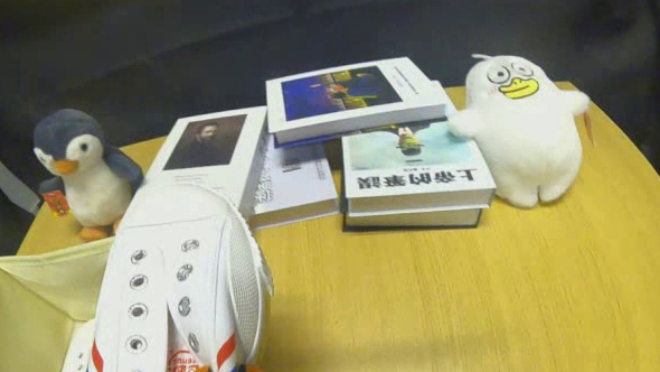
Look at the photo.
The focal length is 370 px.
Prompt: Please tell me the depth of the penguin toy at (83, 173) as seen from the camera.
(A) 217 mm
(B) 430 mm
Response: (B)

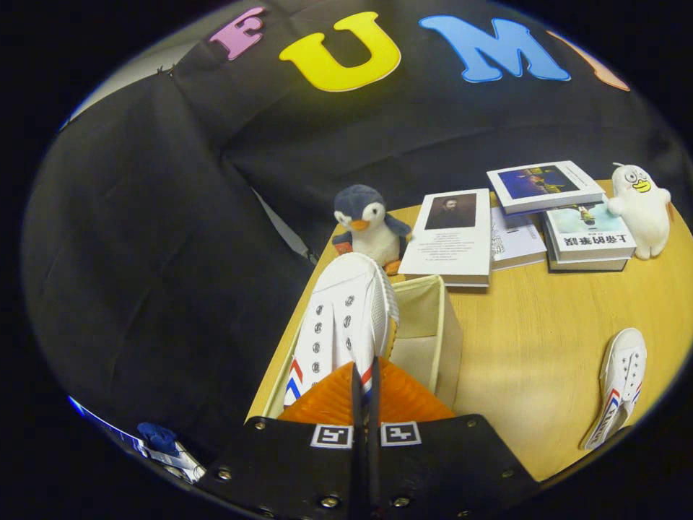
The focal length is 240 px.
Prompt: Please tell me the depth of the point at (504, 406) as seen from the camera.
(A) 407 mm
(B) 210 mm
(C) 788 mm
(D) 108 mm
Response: (B)

